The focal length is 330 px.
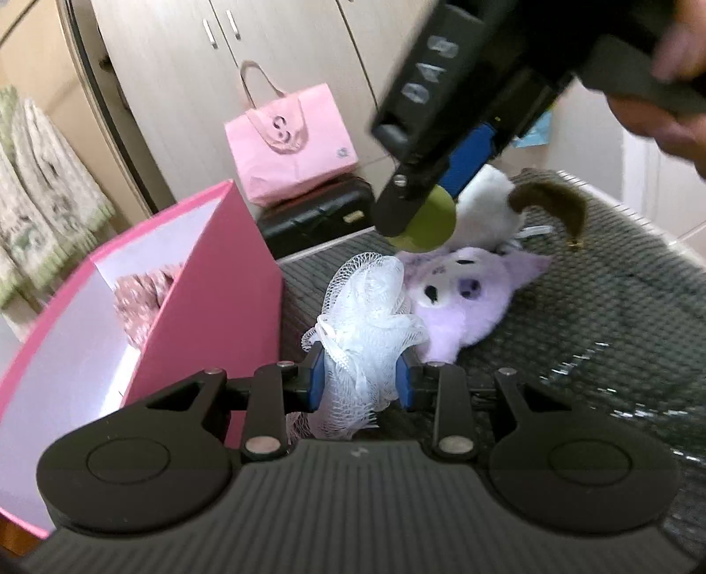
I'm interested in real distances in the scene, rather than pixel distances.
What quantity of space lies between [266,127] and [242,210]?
664 millimetres

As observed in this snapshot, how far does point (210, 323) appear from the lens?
149 mm

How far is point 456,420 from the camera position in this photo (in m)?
0.070

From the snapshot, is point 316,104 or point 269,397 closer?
point 269,397

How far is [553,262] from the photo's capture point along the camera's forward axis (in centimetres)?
21.5

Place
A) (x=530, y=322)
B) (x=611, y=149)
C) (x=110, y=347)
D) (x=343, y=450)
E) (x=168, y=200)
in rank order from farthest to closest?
(x=168, y=200), (x=611, y=149), (x=110, y=347), (x=530, y=322), (x=343, y=450)

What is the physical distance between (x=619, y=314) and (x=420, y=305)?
0.432 feet

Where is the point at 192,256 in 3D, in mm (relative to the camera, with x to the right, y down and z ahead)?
(-83, -8, 152)

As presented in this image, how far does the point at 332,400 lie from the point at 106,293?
1.021 feet

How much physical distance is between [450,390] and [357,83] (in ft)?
3.313

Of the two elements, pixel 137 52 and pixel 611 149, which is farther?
pixel 137 52

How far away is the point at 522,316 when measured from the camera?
189 millimetres

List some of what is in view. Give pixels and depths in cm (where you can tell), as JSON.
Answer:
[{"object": "pink box", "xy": [212, 300], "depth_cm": 15.8}, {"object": "white mesh bath pouf", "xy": [368, 322]}, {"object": "purple plush", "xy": [463, 300], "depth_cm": 18.1}]

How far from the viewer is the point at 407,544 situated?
0.034 meters

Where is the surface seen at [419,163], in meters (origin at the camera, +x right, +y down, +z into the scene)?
(0.021, -0.037, 0.105)

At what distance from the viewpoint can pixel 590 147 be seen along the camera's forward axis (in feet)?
1.901

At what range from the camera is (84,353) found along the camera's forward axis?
0.753 ft

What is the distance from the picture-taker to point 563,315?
17.6 cm
